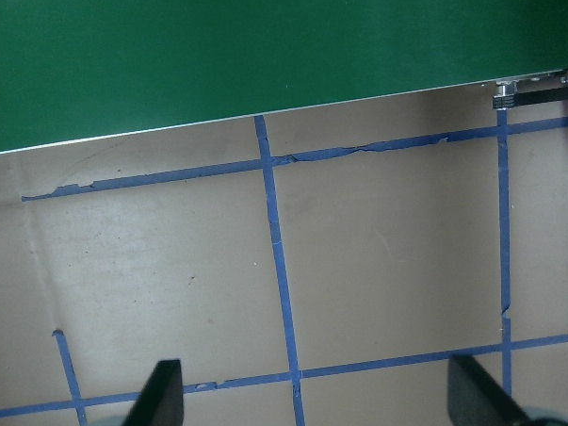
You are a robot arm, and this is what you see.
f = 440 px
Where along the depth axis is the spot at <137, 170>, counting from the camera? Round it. 44 centimeters.
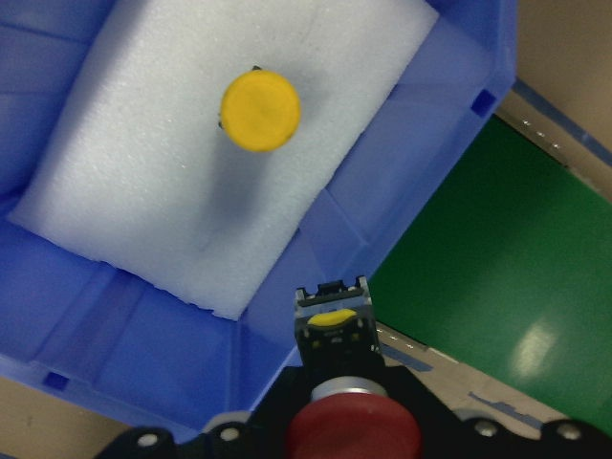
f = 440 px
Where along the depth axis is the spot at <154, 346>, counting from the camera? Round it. 26 centimeters.
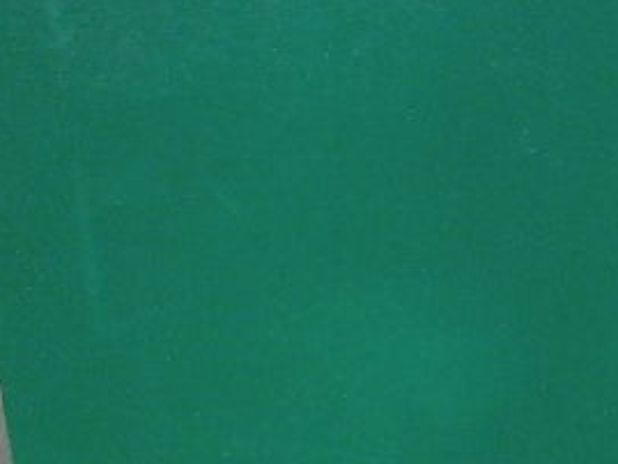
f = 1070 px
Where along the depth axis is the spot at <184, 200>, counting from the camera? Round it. 18 centimeters.
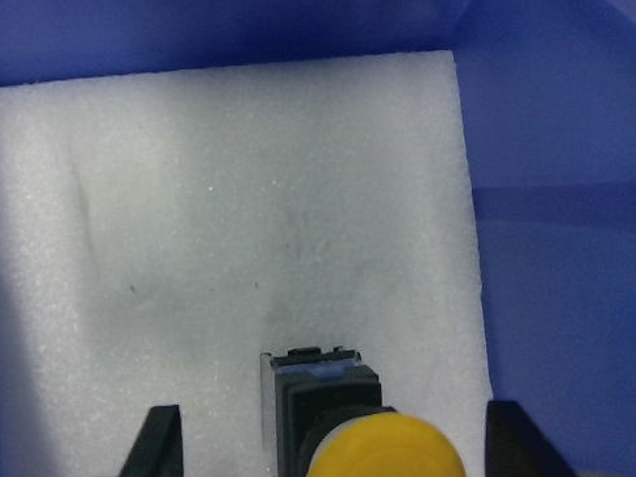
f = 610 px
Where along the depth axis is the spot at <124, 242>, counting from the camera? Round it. 19 centimeters.
